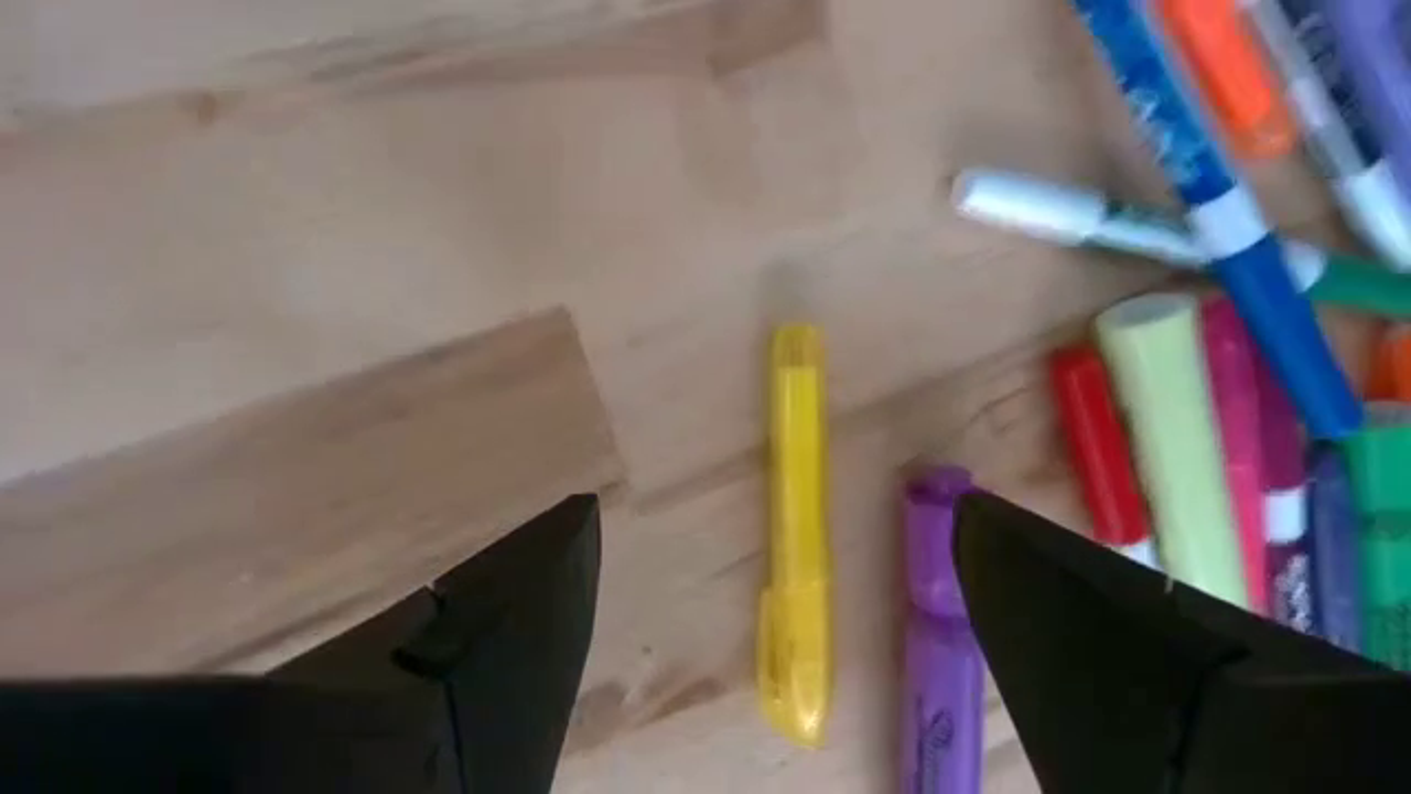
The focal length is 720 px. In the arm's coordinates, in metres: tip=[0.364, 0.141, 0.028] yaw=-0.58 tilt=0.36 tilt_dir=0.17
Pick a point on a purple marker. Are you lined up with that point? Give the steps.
Purple marker: at (940, 629)
Spot straight below the gripper: (725, 467)
Gap right in the picture ≈ 0.045 m
Gap up in the picture ≈ -0.035 m
Picture right, in the arm's axes = (cos(yaw), sin(yaw)) = (cos(-0.58), sin(-0.58)) = (0.836, -0.548)
Picture up, in the arm's axes = (-sin(yaw), cos(yaw)) = (0.548, 0.836)
Move = gap right * picture right + gap up * picture up = 0.045 * (0.836, -0.548) + (-0.035) * (0.548, 0.836) = (0.018, -0.054) m
Goal = tip + move = (0.364, 0.141) + (0.018, -0.054) = (0.382, 0.087) m
Distance to move = sqrt(0.018^2 + (-0.054)^2) = 0.057 m
Lined up (within 0.02 m)? 0.057 >= 0.02, so no
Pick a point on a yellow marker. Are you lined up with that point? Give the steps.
Yellow marker: at (796, 530)
Spot straight below the gripper: (725, 467)
Gap right in the picture ≈ 0.013 m
Gap up in the picture ≈ -0.013 m
Picture right, in the arm's axes = (cos(yaw), sin(yaw)) = (cos(-0.58), sin(-0.58)) = (0.836, -0.548)
Picture up, in the arm's axes = (-sin(yaw), cos(yaw)) = (0.548, 0.836)
Move = gap right * picture right + gap up * picture up = 0.013 * (0.836, -0.548) + (-0.013) * (0.548, 0.836) = (0.004, -0.018) m
Goal = tip + move = (0.364, 0.141) + (0.004, -0.018) = (0.368, 0.123) m
Distance to move = sqrt(0.004^2 + (-0.018)^2) = 0.018 m
Lined up (within 0.02 m)? 0.018 < 0.02, so yes
